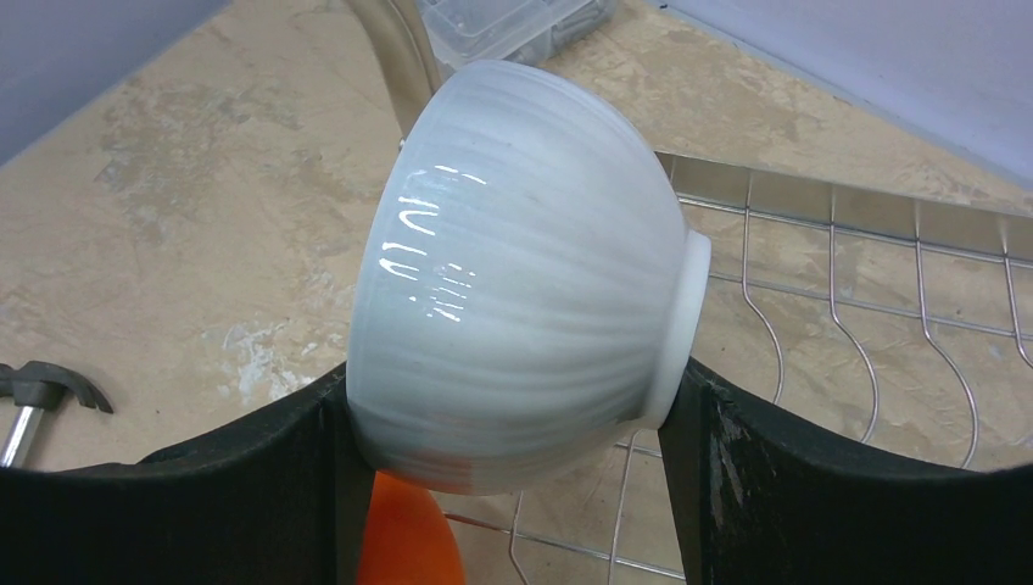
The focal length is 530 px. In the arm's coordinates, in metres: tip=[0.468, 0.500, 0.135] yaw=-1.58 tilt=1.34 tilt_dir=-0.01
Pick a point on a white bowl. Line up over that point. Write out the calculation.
White bowl: at (536, 261)
Spot straight below the gripper: (520, 355)
Gap right in the picture ≈ 0.004 m
Gap up in the picture ≈ -0.003 m
Picture right, in the arm's axes = (cos(yaw), sin(yaw)) = (cos(-1.58), sin(-1.58)) = (-0.009, -1.000)
Picture up, in the arm's axes = (-sin(yaw), cos(yaw)) = (1.000, -0.009)
Move = gap right · picture right + gap up · picture up = 0.004 · (-0.009, -1.000) + (-0.003) · (1.000, -0.009) = (-0.003, -0.004) m
Target = tip + move = (0.468, 0.500) + (-0.003, -0.004) = (0.465, 0.496) m
Distance to move = √((-0.003)² + (-0.004)²) = 0.005 m
Lined up already (within 0.02 m)? 0.005 < 0.02, so yes
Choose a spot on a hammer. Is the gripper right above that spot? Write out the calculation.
Hammer: at (40, 380)
Spot straight below the gripper: (520, 355)
Gap right in the picture ≈ -0.235 m
Gap up in the picture ≈ 0.024 m (as if seen from straight overhead; perspective puts the point's pixel below the landing spot)
Picture right, in the arm's axes = (cos(yaw), sin(yaw)) = (cos(-1.58), sin(-1.58)) = (-0.009, -1.000)
Picture up, in the arm's axes = (-sin(yaw), cos(yaw)) = (1.000, -0.009)
Move = gap right · picture right + gap up · picture up = -0.235 · (-0.009, -1.000) + 0.024 · (1.000, -0.009) = (0.026, 0.235) m
Target = tip + move = (0.468, 0.500) + (0.026, 0.235) = (0.494, 0.735) m
Distance to move = √(0.026² + 0.235²) = 0.236 m
Lined up (within 0.02 m)? 0.236 ≥ 0.02, so no
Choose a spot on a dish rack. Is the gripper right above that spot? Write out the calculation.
Dish rack: at (852, 216)
Spot straight below the gripper: (520, 355)
Gap right in the picture ≈ 0.147 m
Gap up in the picture ≈ 0.086 m
Picture right, in the arm's axes = (cos(yaw), sin(yaw)) = (cos(-1.58), sin(-1.58)) = (-0.009, -1.000)
Picture up, in the arm's axes = (-sin(yaw), cos(yaw)) = (1.000, -0.009)
Move = gap right · picture right + gap up · picture up = 0.147 · (-0.009, -1.000) + 0.086 · (1.000, -0.009) = (0.085, -0.148) m
Target = tip + move = (0.468, 0.500) + (0.085, -0.148) = (0.553, 0.352) m
Distance to move = √(0.085² + (-0.148)²) = 0.171 m
Lined up (within 0.02 m)? 0.171 ≥ 0.02, so no
